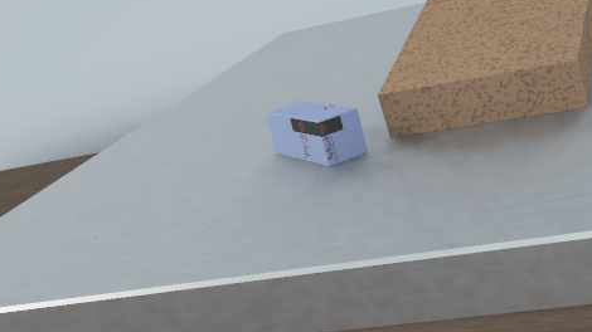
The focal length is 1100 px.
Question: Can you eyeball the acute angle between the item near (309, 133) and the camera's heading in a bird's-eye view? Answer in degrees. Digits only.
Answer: 23

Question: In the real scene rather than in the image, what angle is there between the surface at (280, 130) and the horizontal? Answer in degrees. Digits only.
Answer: 90

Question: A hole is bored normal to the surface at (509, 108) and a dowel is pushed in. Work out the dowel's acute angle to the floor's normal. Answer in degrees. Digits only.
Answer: 79

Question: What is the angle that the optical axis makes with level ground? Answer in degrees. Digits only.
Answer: 13

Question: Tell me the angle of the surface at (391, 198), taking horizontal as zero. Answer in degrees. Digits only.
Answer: 0

